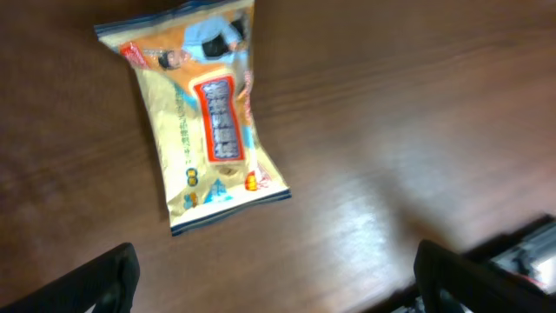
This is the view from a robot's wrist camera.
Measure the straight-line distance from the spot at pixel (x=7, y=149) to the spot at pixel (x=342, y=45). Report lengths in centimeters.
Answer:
37.2 centimetres
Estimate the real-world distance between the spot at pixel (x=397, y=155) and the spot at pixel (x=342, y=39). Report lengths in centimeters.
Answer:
17.7 centimetres
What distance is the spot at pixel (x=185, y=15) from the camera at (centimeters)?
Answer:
25.6 centimetres
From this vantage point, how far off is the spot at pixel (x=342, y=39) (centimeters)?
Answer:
35.1 centimetres
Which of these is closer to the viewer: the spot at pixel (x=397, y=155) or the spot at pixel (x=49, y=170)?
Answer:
The spot at pixel (x=49, y=170)
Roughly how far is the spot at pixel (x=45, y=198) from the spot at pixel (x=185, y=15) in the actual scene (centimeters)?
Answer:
22.7 centimetres
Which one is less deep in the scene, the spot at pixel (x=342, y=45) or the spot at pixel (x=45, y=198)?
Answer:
The spot at pixel (x=45, y=198)
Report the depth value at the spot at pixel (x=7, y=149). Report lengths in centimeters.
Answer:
26.4 centimetres
